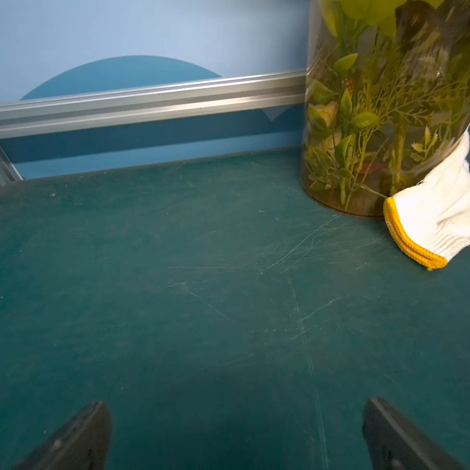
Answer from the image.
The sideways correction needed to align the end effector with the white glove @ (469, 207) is 212 mm right.
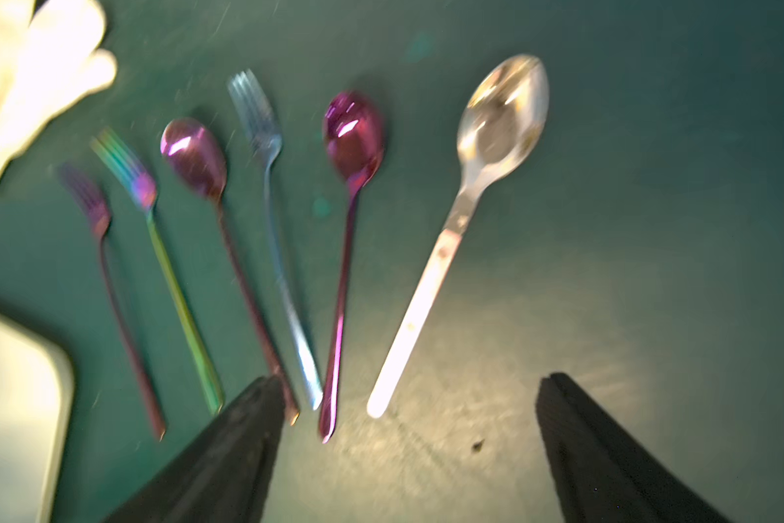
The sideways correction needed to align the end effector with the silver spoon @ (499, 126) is 47 mm right.
